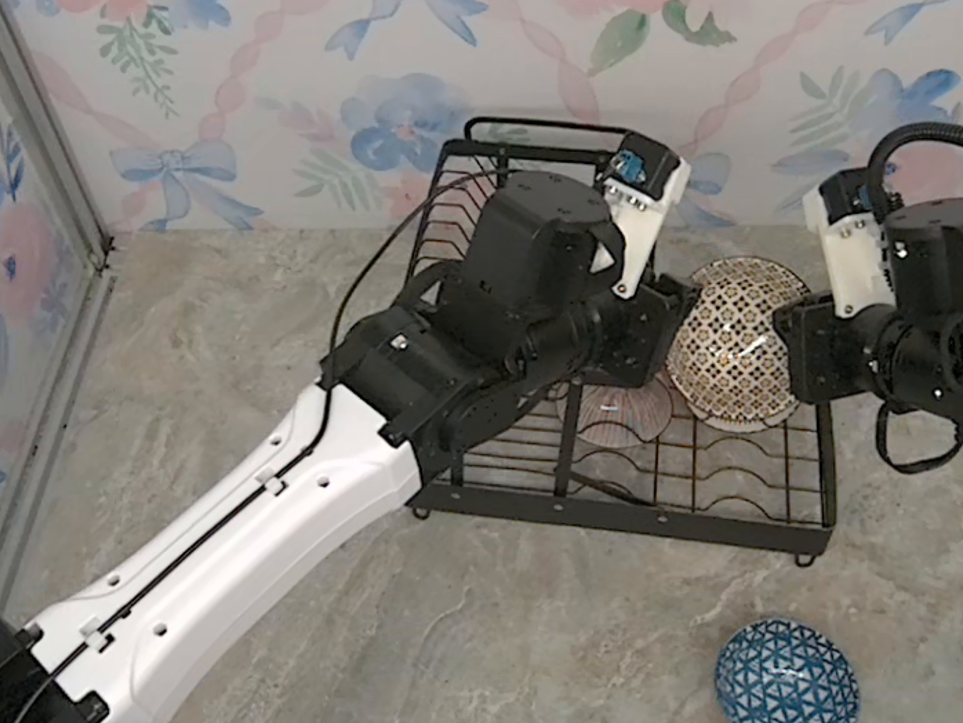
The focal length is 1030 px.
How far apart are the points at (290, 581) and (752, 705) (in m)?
0.530
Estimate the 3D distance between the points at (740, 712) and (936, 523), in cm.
28.9
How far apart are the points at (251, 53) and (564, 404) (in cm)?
53.7
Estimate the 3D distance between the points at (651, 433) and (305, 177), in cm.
50.3
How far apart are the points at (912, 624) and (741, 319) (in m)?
0.364
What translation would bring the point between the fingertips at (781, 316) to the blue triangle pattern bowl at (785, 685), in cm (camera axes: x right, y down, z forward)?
3.2, 31.3, 11.4
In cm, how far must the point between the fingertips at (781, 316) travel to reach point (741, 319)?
2.9
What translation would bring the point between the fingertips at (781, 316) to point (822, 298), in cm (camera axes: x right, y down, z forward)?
0.3, -0.9, -9.9
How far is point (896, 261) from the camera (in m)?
0.577
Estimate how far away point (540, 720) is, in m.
0.872
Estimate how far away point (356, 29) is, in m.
1.055
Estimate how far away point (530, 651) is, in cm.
91.4
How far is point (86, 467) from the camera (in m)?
1.047
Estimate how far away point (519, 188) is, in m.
0.535
